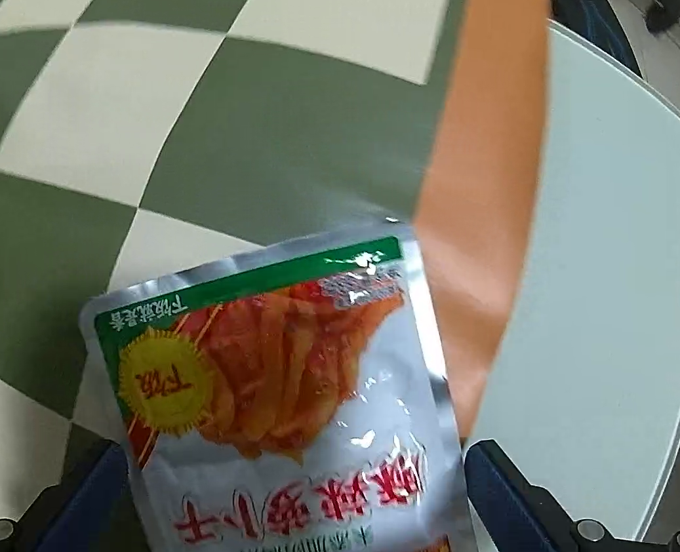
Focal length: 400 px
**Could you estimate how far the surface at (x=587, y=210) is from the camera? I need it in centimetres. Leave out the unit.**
11.4

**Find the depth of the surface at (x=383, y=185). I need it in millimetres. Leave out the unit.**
107

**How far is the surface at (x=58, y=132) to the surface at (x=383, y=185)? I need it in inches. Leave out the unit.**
4.0

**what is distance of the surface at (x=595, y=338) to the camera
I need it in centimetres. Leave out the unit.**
10.8

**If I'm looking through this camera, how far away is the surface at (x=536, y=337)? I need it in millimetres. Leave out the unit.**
105

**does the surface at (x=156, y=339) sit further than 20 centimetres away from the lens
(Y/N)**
N

